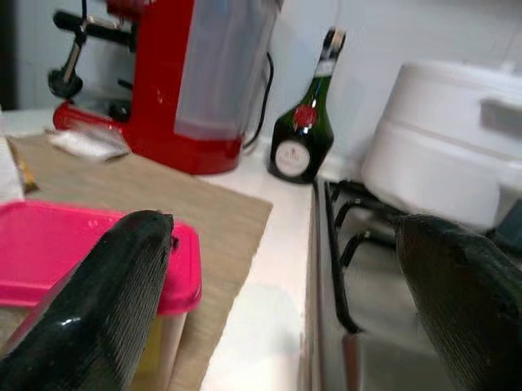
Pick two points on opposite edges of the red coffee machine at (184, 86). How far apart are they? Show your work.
Real span ≈ 29.7 cm
Edge pixels: (50, 86), (258, 86)
Span in the image = 258 - 50 = 208 px
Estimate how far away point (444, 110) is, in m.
0.359
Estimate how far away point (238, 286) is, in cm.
25.3
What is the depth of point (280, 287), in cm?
26.6
